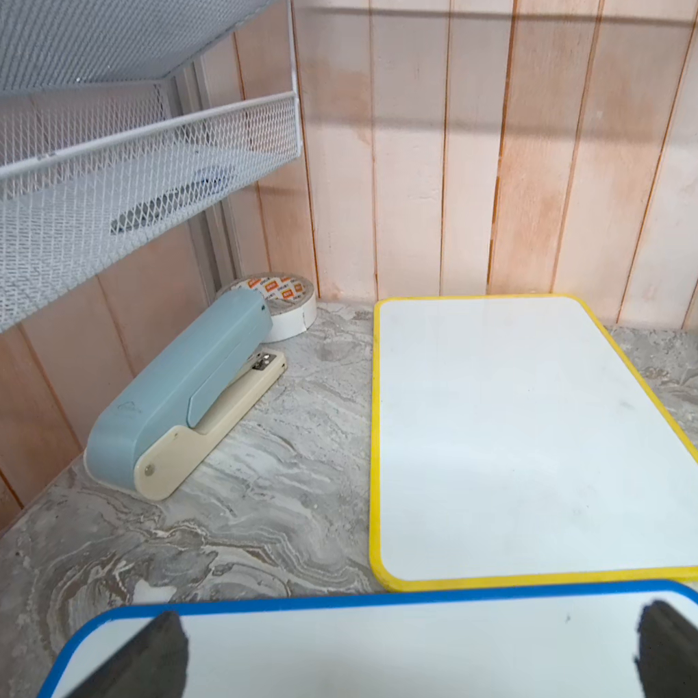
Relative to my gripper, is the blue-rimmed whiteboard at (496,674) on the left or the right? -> Right
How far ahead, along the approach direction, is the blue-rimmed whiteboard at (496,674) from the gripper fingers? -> 5.8 centimeters
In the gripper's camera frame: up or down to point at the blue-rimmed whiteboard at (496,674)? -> Down
